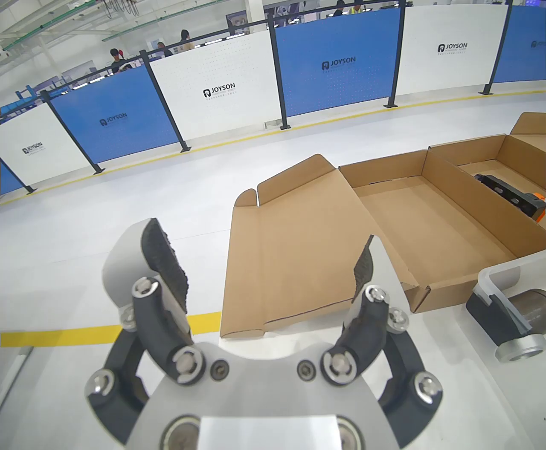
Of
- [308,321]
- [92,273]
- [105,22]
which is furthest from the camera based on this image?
[105,22]

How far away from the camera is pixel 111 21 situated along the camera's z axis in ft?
8.432

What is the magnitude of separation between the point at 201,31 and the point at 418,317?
387.3 cm

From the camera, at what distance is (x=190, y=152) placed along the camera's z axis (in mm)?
2728

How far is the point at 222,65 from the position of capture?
2.339 metres

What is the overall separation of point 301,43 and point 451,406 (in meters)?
2.979

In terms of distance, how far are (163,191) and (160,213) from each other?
405 mm

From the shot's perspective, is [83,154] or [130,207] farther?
[83,154]

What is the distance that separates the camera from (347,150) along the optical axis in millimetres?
1967

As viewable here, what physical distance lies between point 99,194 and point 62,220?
45.8cm

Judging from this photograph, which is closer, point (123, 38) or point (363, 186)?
point (363, 186)

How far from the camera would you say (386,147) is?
6.177ft

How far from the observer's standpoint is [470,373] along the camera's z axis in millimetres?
207

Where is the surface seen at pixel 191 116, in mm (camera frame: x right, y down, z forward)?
(-989, -1478, 2684)

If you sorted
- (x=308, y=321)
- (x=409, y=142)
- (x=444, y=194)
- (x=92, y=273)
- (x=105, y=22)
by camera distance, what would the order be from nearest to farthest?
(x=308, y=321) → (x=444, y=194) → (x=92, y=273) → (x=409, y=142) → (x=105, y=22)

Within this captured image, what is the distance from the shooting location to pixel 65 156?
2841 millimetres

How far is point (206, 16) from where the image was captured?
8.439ft

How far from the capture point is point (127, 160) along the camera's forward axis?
294.2 cm

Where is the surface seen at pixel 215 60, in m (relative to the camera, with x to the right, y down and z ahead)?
(-0.585, -1.950, 2.301)

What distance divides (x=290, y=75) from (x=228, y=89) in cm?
77.8

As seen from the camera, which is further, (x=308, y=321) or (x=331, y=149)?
(x=331, y=149)

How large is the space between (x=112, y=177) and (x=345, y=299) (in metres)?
3.304

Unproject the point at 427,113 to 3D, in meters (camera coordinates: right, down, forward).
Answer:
(1.897, -1.327, 2.262)
